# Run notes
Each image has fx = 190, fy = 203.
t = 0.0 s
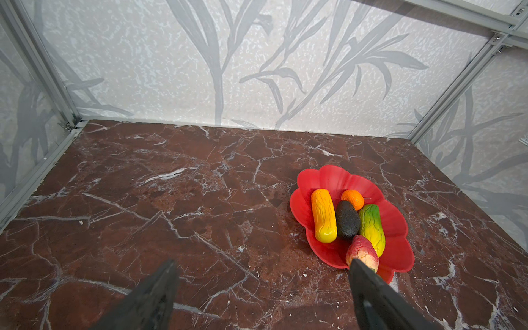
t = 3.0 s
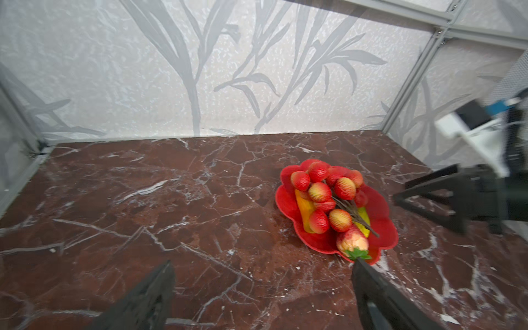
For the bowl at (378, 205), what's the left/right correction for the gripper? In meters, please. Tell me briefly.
Approximately 0.267 m right.

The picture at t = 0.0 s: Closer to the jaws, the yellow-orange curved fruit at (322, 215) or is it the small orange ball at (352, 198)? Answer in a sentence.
The answer is the yellow-orange curved fruit.

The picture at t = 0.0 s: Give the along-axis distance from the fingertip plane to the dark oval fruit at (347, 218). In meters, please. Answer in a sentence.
I'd say 0.225 m.

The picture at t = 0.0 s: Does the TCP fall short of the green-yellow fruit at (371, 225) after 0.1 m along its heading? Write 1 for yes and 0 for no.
1

